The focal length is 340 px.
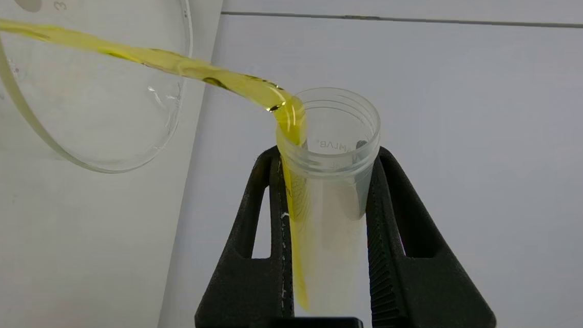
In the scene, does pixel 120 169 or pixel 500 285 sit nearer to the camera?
pixel 120 169

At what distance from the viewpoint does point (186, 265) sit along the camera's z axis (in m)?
0.36

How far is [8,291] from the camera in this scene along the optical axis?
0.18 m

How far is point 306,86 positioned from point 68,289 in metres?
0.29

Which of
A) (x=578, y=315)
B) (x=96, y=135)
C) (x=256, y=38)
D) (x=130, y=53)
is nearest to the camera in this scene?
(x=96, y=135)

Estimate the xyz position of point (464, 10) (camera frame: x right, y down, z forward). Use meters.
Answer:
(0.198, -0.175, 0.379)

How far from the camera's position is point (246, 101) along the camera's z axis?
0.39 meters

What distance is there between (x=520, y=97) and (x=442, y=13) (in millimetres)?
129

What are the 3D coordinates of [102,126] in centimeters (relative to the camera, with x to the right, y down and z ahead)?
(-13.3, -2.6, 23.7)

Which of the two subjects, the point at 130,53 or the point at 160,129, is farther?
the point at 160,129

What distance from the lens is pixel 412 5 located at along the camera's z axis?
0.39m

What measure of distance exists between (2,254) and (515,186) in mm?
409

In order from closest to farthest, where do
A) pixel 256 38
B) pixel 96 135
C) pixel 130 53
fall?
1. pixel 96 135
2. pixel 130 53
3. pixel 256 38

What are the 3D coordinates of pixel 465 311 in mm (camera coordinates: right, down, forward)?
(47, 40, 89)

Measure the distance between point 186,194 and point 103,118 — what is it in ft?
0.52

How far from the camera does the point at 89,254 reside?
23.5 cm

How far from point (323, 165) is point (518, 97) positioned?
0.32 meters

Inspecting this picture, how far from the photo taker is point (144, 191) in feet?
0.97

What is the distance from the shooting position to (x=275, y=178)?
5.81 inches

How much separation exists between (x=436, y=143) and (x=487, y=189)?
2.66 inches

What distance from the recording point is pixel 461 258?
0.32 meters

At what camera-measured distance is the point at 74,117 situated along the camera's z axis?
0.21 m

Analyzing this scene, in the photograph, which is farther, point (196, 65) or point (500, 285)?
point (196, 65)
